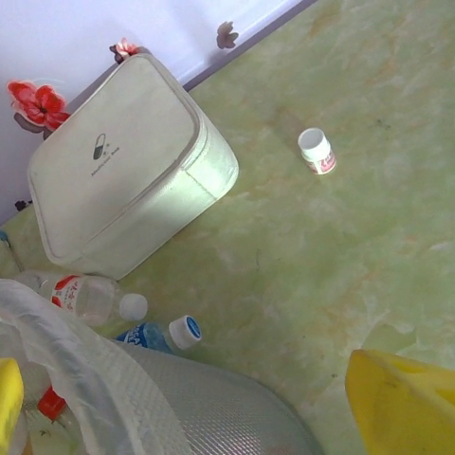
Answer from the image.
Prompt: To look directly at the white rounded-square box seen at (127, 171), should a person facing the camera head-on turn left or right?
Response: right

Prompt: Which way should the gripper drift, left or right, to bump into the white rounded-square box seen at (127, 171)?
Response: left

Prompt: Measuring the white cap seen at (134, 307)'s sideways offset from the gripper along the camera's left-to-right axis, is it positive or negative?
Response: negative

